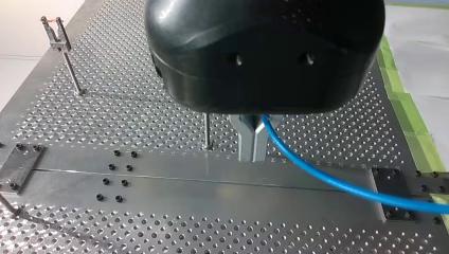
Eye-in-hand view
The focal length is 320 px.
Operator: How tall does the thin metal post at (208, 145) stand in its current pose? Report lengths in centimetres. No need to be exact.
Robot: It stands 7cm high.
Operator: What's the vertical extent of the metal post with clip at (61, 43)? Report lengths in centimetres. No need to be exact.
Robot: It stands 17cm high.
